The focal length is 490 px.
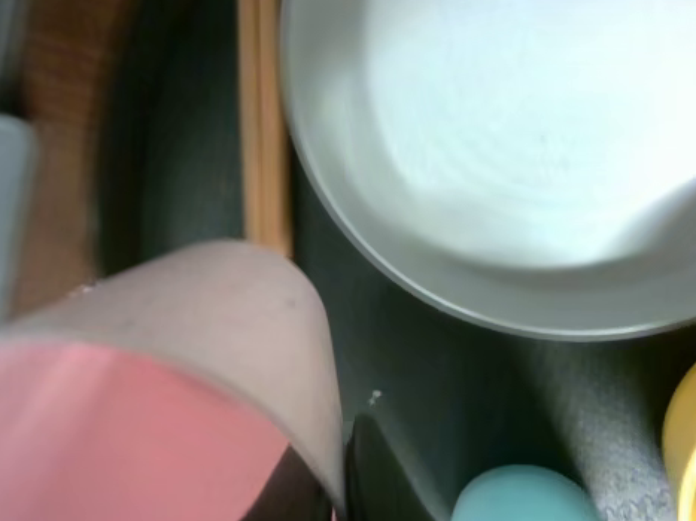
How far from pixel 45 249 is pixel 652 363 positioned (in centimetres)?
26.3

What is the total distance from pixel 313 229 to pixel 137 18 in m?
0.112

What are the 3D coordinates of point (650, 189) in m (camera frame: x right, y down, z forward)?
(0.101, -0.024, 0.163)

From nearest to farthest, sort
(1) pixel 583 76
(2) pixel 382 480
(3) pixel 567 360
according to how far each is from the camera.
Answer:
(2) pixel 382 480, (1) pixel 583 76, (3) pixel 567 360

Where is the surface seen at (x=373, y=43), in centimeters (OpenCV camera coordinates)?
(0.9, -7.7, 17.2)

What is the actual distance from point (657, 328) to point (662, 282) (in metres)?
0.017

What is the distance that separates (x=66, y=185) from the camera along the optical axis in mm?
217

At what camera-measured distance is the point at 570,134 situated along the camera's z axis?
0.165m

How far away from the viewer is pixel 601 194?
0.166 metres

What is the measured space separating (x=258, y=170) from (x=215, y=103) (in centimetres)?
3.3

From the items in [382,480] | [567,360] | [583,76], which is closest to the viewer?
[382,480]

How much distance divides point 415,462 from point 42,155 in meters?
0.215

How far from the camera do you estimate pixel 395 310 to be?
193 millimetres

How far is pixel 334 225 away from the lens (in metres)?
0.191

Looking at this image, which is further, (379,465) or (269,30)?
(269,30)

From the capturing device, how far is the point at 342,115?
17.3 centimetres

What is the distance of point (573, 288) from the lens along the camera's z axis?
0.169 meters

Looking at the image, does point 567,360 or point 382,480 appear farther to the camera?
point 567,360

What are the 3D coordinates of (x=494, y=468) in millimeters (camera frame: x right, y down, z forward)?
(59, 84, 196)

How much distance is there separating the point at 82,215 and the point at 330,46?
13.7cm

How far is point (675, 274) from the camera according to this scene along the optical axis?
16.1 centimetres

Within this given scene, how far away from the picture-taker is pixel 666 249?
0.163 meters
